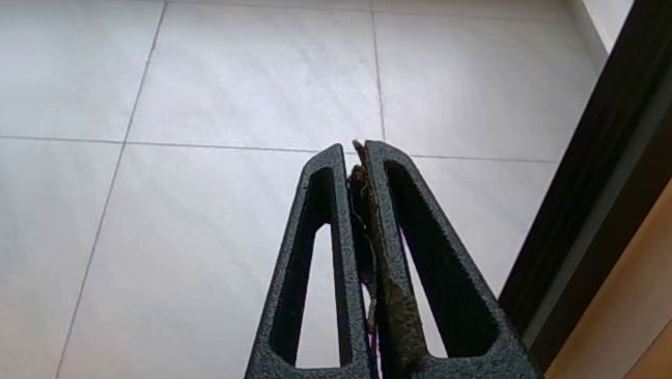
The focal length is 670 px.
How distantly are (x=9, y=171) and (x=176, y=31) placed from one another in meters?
0.593

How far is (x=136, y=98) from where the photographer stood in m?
1.571

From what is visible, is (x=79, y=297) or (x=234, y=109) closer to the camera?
(x=79, y=297)

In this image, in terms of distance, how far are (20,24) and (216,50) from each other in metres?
0.528

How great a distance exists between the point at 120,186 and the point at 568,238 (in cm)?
99.0

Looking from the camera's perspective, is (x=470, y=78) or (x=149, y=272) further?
(x=470, y=78)

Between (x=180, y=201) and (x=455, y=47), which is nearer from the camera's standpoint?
(x=180, y=201)

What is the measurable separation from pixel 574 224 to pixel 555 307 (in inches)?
3.34

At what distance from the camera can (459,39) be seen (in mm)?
1836

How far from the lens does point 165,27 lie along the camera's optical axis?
1.763m

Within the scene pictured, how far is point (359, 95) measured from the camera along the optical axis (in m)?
1.649

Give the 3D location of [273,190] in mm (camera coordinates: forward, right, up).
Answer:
(1416, -135, -4)

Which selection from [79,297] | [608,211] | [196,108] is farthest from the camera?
[196,108]

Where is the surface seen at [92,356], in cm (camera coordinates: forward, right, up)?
(113.5, -42.2, -29.0)

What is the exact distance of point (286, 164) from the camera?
4.818 ft

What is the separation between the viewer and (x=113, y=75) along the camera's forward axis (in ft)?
5.315

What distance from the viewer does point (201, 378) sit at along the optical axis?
1124 millimetres

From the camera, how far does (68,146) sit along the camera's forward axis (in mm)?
1451

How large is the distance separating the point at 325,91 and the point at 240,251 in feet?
1.710

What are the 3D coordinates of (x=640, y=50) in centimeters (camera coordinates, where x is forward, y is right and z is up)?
(54.6, 24.4, 11.1)

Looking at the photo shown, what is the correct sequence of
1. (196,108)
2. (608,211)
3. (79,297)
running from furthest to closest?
(196,108)
(79,297)
(608,211)

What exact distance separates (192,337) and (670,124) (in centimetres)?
89.3

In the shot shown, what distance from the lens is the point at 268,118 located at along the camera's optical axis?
1.565 m
